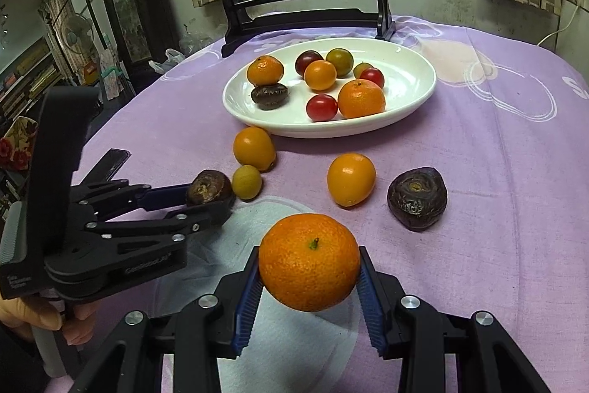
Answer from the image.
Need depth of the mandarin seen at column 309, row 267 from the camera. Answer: 9.3 cm
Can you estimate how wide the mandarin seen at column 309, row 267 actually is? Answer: 4.2 cm
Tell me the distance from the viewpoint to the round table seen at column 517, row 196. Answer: 16.4 cm
